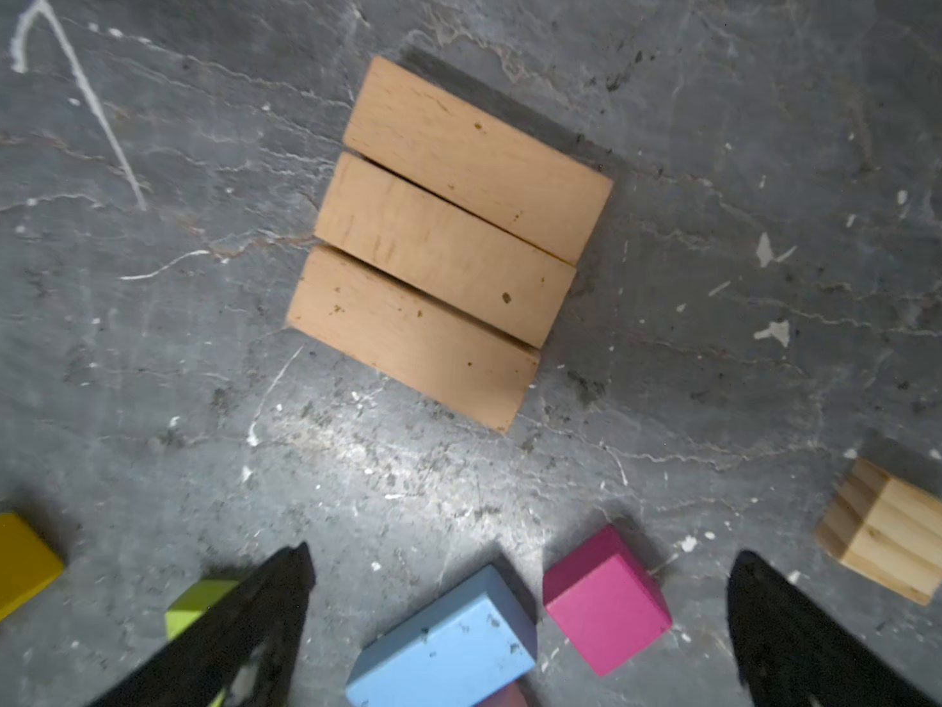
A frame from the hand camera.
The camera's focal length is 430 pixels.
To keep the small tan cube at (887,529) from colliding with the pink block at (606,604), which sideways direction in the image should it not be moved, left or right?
left
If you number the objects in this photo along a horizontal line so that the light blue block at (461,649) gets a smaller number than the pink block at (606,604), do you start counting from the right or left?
left
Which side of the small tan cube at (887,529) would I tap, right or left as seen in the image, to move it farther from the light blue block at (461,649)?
left
